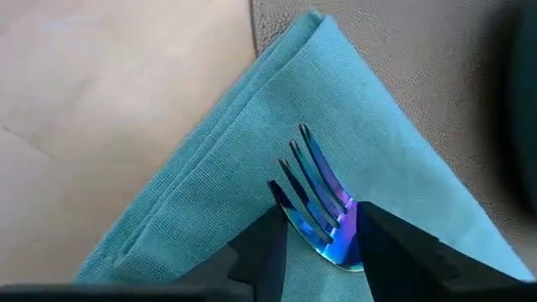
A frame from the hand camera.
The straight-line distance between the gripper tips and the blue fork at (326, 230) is 0.7 cm.
